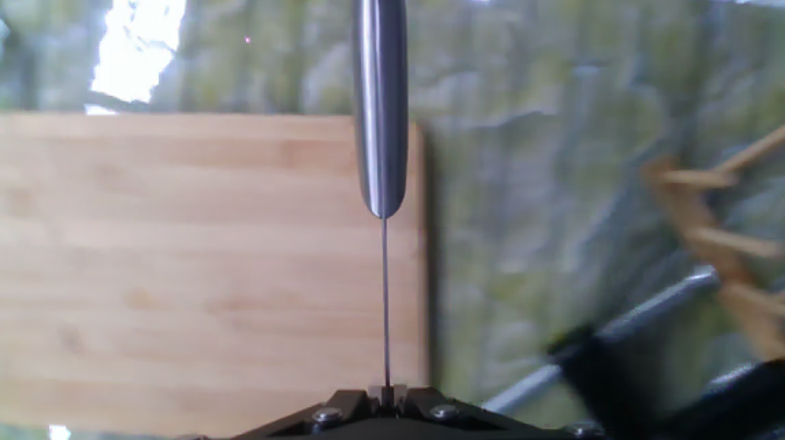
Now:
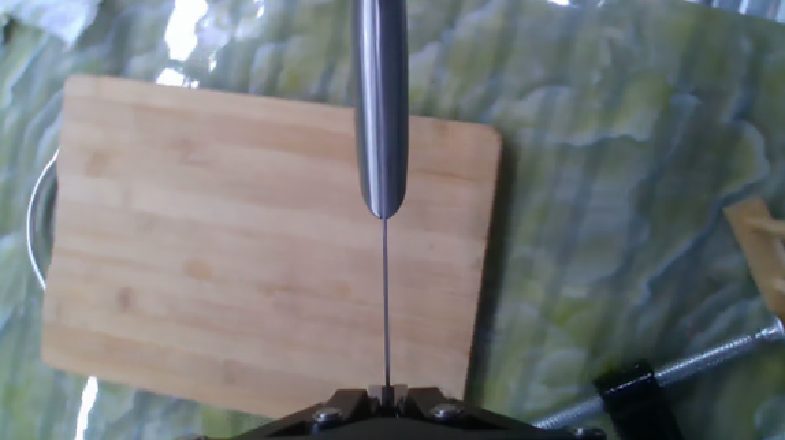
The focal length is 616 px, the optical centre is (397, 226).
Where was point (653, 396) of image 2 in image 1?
[604, 355]
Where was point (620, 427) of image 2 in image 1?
[580, 389]
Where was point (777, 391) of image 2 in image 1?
[716, 332]
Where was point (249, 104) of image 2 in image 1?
[167, 123]
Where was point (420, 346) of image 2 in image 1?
[373, 342]
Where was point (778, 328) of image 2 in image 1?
[708, 272]
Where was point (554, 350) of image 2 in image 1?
[502, 326]
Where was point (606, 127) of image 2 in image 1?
[516, 106]
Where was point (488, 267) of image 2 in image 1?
[428, 255]
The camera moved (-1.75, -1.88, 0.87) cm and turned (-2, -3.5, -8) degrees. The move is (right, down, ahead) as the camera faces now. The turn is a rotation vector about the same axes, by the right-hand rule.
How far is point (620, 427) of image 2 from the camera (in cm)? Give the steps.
In image 1: (580, 389)
Lens distortion: small
Corrected for the turn = (580, 389) rotated by (2, 3.5, 8) degrees = (596, 396)
Disparity in y = 396 - 427 = -31 px
Pixels from centre = 396 - 226 = 170 px
Depth = (focal length * move down - pixels from centre * move ahead) / disparity = (616 * (-1.88) - 170 * 0.87) / (-31) = (-1158.08 - 147.9) / (-31) = -1305.98 / (-31) = 42.1 cm
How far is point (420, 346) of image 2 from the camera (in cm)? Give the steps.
In image 1: (373, 342)
Lens distortion: small
Corrected for the turn = (373, 342) rotated by (2, 3.5, 8) degrees = (396, 318)
Disparity in y = 318 - 346 = -28 px
Pixels from centre = 318 - 226 = 92 px
Depth = (focal length * move down - pixels from centre * move ahead) / disparity = (616 * (-1.88) - 92 * 0.87) / (-28) = (-1158.08 - 80.04) / (-28) = -1238.12 / (-28) = 44.2 cm
